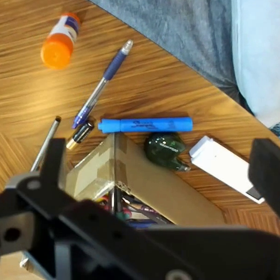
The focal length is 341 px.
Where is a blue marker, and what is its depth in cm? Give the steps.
Position in the image: (145, 125)
Endpoints: (98, 126), (192, 124)
Span in the image = sqrt((192 - 98)**2 + (126 - 124)**2) = 94 px
Real span ~ 12.0 cm
Distance from the camera = focal length * real span / span in the image = 341 * 12.0 / 94 = 43.5 cm
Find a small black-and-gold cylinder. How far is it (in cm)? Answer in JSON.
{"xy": [80, 134], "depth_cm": 45.8}
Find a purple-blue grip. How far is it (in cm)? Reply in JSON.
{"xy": [102, 85], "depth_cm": 42.2}
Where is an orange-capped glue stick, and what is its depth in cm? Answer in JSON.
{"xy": [60, 42], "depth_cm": 30.8}
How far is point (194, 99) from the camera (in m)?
0.427
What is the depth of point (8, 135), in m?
0.473
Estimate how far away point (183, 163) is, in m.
0.469
